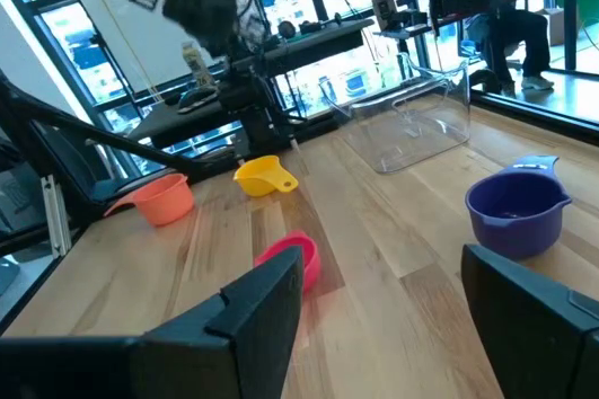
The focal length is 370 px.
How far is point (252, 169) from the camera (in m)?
0.586
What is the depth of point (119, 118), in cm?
327.2
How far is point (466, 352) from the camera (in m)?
0.244
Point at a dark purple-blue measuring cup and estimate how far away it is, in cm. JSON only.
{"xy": [517, 201], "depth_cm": 33.4}
